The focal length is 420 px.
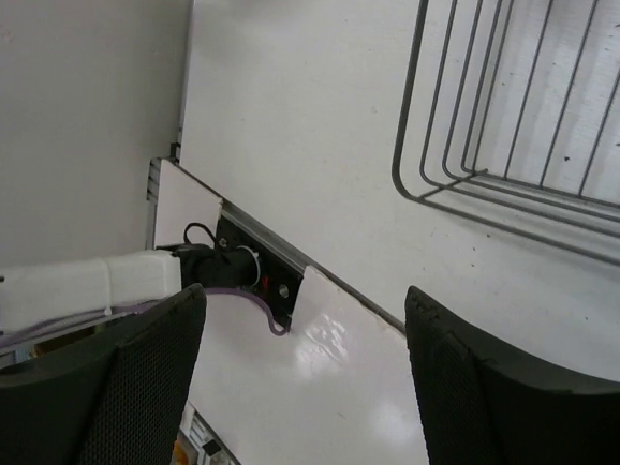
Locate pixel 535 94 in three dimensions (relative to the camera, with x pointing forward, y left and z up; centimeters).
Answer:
(35.9, -19.5, 11.9)

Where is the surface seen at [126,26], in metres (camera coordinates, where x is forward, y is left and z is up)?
(0.689, 0.295, 0.331)

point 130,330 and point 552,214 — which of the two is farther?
point 552,214

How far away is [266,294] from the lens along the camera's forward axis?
25.65 inches

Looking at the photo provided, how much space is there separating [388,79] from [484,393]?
1.411ft

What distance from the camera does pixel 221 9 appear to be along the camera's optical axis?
620 millimetres

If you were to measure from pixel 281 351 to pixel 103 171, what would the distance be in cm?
46.2

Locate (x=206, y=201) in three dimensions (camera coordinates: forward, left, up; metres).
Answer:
(0.725, 0.176, 0.052)

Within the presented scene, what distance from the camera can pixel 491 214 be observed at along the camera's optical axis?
1.317 feet

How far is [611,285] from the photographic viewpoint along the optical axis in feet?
1.12

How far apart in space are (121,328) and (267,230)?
21.11 inches

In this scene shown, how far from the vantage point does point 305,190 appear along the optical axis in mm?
567

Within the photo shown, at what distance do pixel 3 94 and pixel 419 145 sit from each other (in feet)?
1.94

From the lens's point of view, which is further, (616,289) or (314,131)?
(314,131)

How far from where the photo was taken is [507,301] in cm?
40.4

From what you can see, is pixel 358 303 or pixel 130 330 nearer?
pixel 130 330

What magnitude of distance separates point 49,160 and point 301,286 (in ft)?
1.55

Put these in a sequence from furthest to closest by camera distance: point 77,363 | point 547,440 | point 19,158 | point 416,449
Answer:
1. point 19,158
2. point 416,449
3. point 77,363
4. point 547,440

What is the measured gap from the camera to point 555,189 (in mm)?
360

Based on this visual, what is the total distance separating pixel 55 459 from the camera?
2.58 inches

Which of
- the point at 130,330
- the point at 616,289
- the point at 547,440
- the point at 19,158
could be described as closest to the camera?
the point at 547,440

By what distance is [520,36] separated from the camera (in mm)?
360

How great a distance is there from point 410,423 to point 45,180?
683mm
